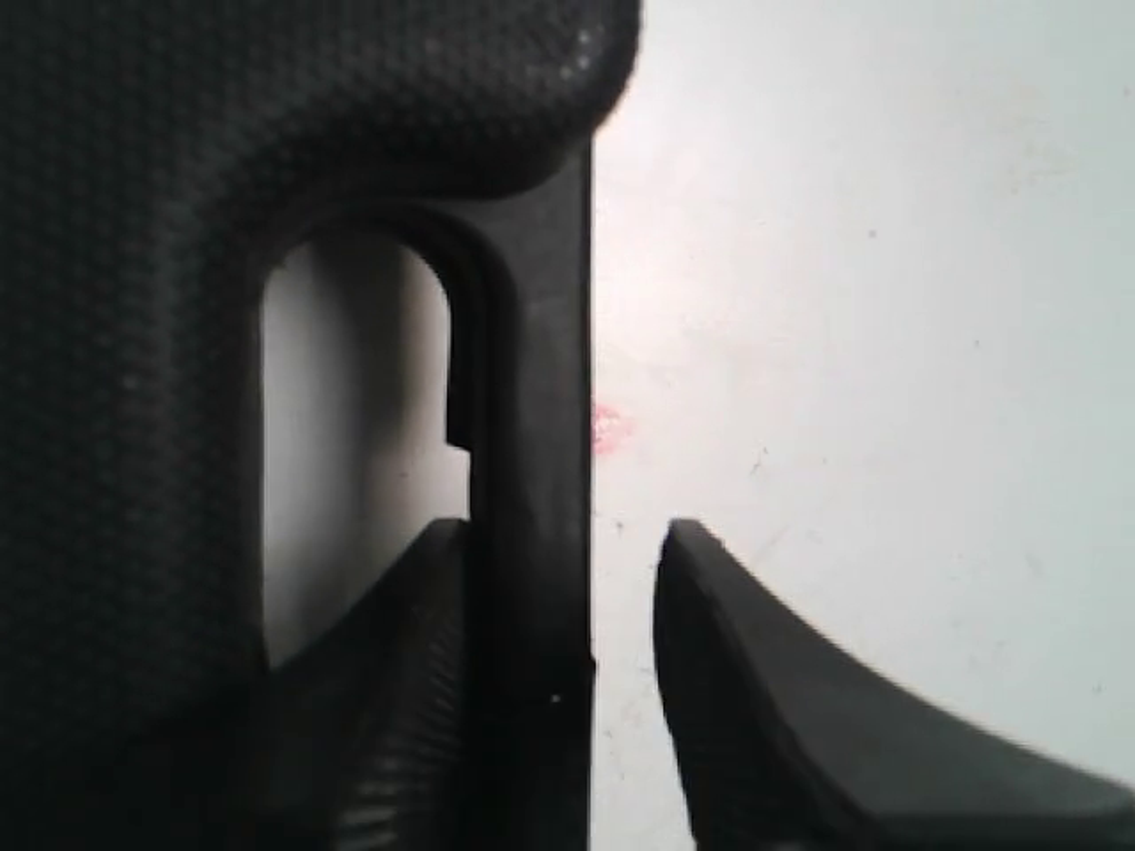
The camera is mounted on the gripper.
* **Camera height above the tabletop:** 13 cm
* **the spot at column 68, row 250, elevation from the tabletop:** 5 cm
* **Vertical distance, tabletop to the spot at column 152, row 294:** 5 cm
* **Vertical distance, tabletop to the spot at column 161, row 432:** 5 cm
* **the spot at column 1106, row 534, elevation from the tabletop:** 0 cm
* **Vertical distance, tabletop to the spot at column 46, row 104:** 5 cm
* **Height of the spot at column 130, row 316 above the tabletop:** 5 cm
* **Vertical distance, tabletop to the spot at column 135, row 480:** 5 cm
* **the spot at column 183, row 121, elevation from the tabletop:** 5 cm
